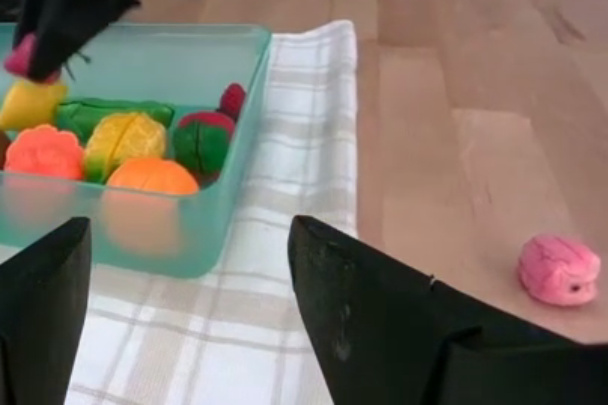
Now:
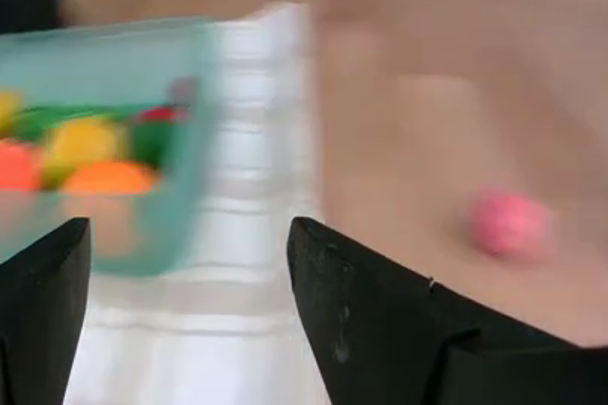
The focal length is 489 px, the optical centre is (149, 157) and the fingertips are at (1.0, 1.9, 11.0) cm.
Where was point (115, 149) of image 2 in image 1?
[161, 148]
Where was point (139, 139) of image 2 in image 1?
[185, 140]
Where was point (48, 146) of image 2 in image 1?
[94, 138]
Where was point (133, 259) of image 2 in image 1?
[168, 261]
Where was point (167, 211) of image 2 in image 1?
[206, 216]
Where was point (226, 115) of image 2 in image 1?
[274, 127]
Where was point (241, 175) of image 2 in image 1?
[284, 188]
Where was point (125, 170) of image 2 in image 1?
[169, 170]
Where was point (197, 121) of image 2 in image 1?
[245, 129]
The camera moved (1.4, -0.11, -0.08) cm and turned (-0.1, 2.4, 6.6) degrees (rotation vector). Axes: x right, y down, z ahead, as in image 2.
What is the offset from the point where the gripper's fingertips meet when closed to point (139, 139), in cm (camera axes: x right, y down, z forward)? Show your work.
In image 1: (185, 140)
Lens distortion: small
Corrected for the turn = (185, 140) rotated by (0.1, -2.4, -6.6) degrees = (162, 136)
Shift in x = 162 - 139 = 23 px
Pixels from centre = 162 - 149 = 13 px
Depth = (focal length * move right - pixels from centre * move ahead) / shift = (489 * 1.4 - 13 * (-0.08)) / 23 = (684.6 - (-1.04)) / 23 = 685.64 / 23 = 29.8 cm
Right of the camera = (x - centre x) * depth / focal length = (139 - 149) * 29.8 / 489 = -0.6 cm
Down from the camera = (y - centre y) * depth / focal length = (139 - 157) * 29.8 / 489 = -1.1 cm
Offset = (right, down, depth) - fingertips = (-0.6, -1.1, 29.8) - (1.0, 1.9, 11.0) = (-1.6, -3.0, 18.8) cm
Is that point where the fingertips would close? no
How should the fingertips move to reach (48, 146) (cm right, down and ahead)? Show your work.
In image 1: (94, 138)
Lens distortion: small
Corrected for the turn = (94, 138) rotated by (0.1, -2.4, -6.6) degrees = (71, 145)
Shift in x = 71 - 48 = 23 px
Pixels from centre = 71 - 149 = -78 px
Depth = (focal length * move right - pixels from centre * move ahead) / shift = (489 * 1.4 - (-78) * (-0.08)) / 23 = (684.6 - 6.24) / 23 = 678.36 / 23 = 29.5 cm
Right of the camera = (x - centre x) * depth / focal length = (48 - 149) * 29.5 / 489 = -6.1 cm
Down from the camera = (y - centre y) * depth / focal length = (146 - 157) * 29.5 / 489 = -0.7 cm
Offset = (right, down, depth) - fingertips = (-6.1, -0.7, 29.5) - (1.0, 1.9, 11.0) = (-7.1, -2.6, 18.5) cm
Is that point where the fingertips would close? no
